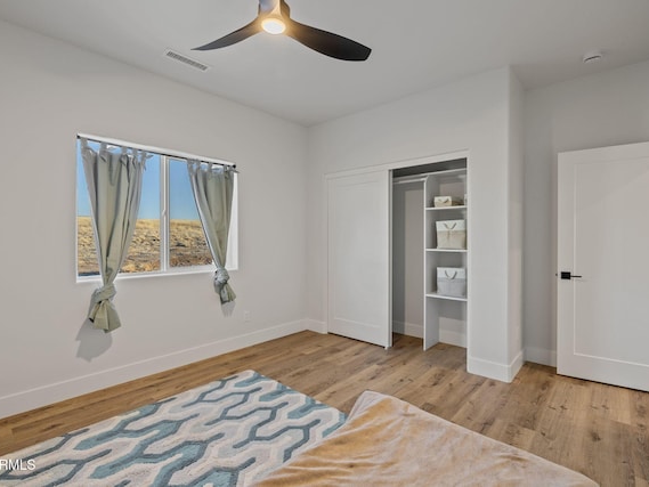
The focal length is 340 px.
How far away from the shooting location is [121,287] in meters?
2.97

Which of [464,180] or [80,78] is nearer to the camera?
[80,78]

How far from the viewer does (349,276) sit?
4331 mm

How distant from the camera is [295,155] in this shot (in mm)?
4575

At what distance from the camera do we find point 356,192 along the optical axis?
13.9 feet

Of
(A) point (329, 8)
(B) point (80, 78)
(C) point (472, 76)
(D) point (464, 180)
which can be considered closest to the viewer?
(A) point (329, 8)

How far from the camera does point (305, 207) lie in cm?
472

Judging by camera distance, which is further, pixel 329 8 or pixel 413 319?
pixel 413 319

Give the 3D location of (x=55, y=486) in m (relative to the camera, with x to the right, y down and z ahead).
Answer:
(-1.38, 1.24, 1.69)

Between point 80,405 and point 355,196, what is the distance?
11.1ft

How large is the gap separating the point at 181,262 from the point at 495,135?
10.9 feet

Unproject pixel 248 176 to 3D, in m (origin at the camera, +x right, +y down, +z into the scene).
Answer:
(-0.92, -0.80, 3.99)

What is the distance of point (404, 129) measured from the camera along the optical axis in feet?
12.3

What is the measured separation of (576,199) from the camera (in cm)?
312

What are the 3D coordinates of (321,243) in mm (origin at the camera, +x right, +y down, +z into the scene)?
(-54, 0, 4582)

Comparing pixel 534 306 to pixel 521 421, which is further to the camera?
pixel 534 306

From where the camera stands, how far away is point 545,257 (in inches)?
137

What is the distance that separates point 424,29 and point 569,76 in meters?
1.78

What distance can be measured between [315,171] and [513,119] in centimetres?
240

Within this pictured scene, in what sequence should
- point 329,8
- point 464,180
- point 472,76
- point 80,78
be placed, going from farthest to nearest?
1. point 464,180
2. point 472,76
3. point 80,78
4. point 329,8

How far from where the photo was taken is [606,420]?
2.41 m

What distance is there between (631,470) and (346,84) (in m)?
3.58

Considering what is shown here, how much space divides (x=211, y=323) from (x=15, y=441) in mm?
1746
